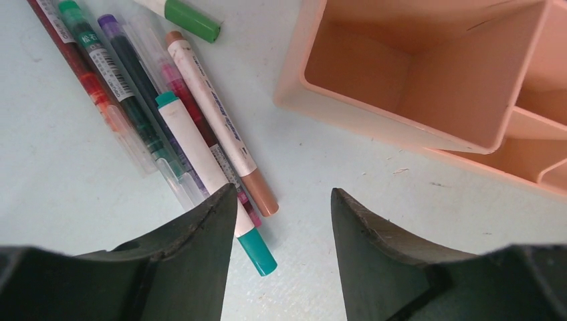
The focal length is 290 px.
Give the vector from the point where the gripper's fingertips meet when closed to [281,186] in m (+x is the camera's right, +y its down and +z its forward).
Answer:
(-0.001, -0.001, 0.040)

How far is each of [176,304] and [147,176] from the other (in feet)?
0.406

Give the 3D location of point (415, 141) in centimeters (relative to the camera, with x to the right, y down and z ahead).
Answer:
(6.6, -1.0, 14.4)

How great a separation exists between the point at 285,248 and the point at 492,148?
133 millimetres

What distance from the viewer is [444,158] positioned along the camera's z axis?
0.169 meters

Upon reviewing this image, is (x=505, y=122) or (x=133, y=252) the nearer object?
(x=133, y=252)

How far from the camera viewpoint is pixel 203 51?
0.174m

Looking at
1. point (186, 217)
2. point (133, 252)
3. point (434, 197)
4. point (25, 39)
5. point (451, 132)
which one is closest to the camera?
point (133, 252)

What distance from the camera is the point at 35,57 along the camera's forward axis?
0.528ft

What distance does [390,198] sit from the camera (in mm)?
202

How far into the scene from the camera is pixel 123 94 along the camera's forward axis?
164 millimetres

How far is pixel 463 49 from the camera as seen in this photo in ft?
0.465

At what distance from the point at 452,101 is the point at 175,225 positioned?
5.35 inches

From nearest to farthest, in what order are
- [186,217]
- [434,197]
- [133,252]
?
[133,252] < [186,217] < [434,197]

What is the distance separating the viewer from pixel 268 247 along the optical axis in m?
0.193

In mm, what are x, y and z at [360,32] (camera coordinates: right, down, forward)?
(48, -81, 179)

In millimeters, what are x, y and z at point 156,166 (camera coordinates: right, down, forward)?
(-79, 3, 176)

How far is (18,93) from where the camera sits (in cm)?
16.2

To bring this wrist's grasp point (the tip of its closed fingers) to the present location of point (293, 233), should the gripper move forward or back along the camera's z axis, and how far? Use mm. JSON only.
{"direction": "forward", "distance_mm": 45}

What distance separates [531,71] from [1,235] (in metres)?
0.321

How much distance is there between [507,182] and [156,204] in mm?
246

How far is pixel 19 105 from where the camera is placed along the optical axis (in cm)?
16.3

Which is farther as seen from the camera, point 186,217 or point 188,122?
point 188,122

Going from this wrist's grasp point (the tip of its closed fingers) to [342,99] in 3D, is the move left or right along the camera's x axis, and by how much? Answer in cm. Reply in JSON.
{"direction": "right", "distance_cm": 2.2}

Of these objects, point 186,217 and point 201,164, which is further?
point 201,164

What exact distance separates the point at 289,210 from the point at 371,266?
0.372 feet

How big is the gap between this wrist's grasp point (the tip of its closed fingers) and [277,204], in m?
0.037
